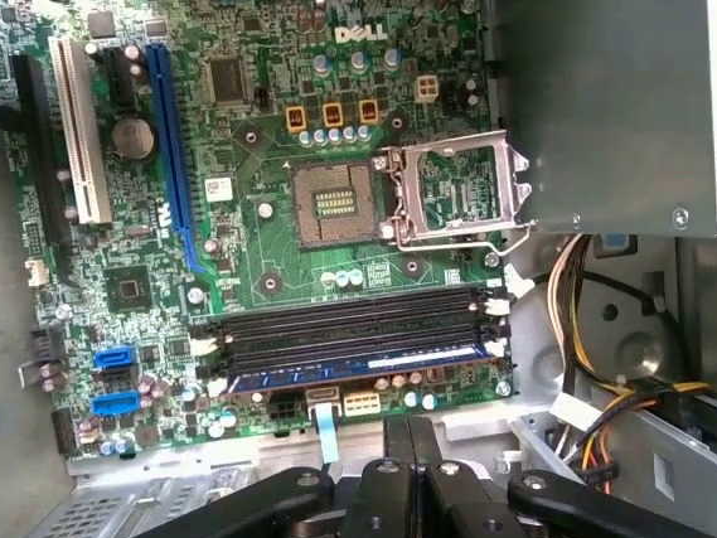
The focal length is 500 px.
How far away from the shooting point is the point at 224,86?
0.832 ft

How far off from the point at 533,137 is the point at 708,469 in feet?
0.520

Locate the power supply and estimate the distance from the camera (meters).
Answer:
(625,97), 0.159 meters

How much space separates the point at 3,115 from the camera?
246mm

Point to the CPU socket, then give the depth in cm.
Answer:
(335,204), 26.0 cm

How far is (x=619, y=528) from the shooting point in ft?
0.284

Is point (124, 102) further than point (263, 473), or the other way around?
point (263, 473)

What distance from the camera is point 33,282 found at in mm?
254

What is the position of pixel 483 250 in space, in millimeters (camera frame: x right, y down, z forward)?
(67, -10, 267)

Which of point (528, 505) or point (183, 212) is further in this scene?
point (183, 212)

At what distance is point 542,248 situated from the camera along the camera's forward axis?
0.280 meters

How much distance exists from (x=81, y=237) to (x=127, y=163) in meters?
0.045

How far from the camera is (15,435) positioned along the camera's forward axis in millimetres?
233

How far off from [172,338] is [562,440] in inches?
8.64

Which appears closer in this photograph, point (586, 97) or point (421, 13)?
point (586, 97)

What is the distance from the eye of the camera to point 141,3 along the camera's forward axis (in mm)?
248

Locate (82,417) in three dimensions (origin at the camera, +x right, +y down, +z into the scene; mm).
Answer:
(-145, 78, 263)

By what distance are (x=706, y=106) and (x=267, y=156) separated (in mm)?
191

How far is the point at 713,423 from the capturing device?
0.217 metres

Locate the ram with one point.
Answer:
(362,373)
